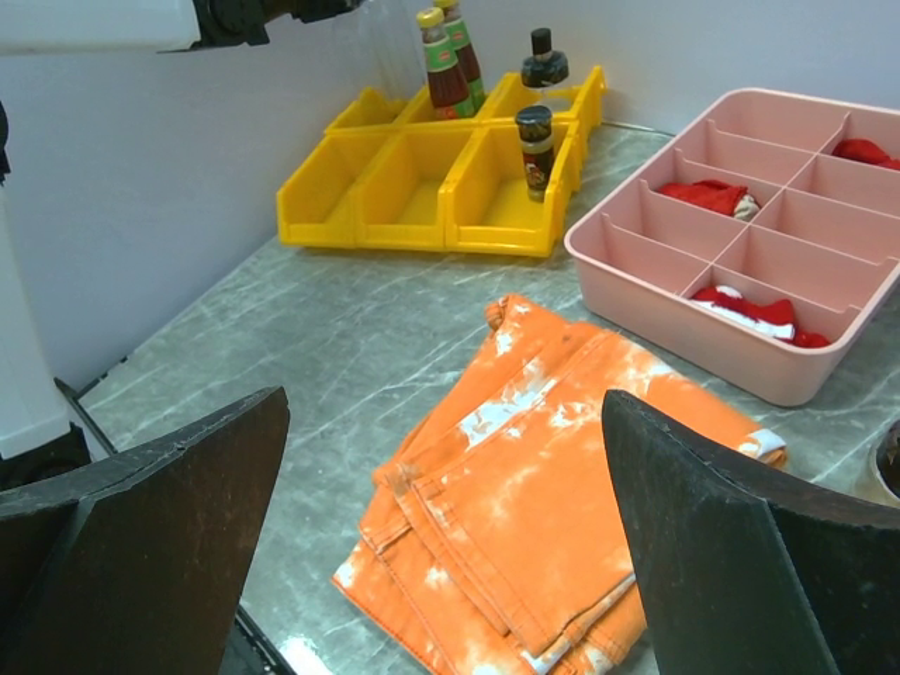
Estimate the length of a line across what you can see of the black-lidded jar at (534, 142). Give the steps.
Physical size ~ 11.1 cm
Opposite edges: (533, 106), (538, 201)
Size in pixels = sqrt((538 - 533)**2 + (201 - 106)**2) = 95 px
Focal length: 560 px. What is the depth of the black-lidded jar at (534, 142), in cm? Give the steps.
Depth = focal length * physical size / size in pixels = 560 * 11.1 / 95 = 65.4 cm
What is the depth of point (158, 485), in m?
0.089
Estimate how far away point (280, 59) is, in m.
0.753
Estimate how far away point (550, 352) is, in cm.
46.8
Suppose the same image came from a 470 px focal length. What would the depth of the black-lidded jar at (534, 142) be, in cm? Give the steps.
Depth = focal length * physical size / size in pixels = 470 * 11.1 / 95 = 54.9 cm
